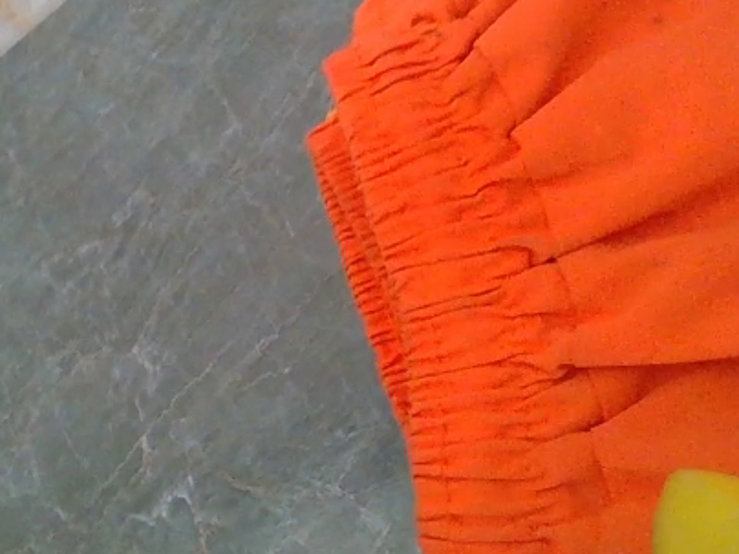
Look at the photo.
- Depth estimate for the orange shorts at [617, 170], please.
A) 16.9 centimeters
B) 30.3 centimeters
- A
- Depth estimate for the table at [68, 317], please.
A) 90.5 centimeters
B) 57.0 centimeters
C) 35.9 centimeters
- C
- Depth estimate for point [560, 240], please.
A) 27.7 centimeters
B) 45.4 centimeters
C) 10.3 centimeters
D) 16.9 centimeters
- D
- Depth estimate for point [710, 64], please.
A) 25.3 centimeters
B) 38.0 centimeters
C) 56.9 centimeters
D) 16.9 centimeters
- D
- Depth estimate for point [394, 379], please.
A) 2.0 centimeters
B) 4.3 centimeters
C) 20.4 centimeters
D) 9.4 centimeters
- C
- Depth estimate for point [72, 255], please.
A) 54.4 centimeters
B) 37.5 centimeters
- B
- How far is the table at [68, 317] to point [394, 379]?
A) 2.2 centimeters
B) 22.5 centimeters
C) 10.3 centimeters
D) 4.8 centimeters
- B
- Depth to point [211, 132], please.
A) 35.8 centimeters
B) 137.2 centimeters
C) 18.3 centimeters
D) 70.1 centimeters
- A
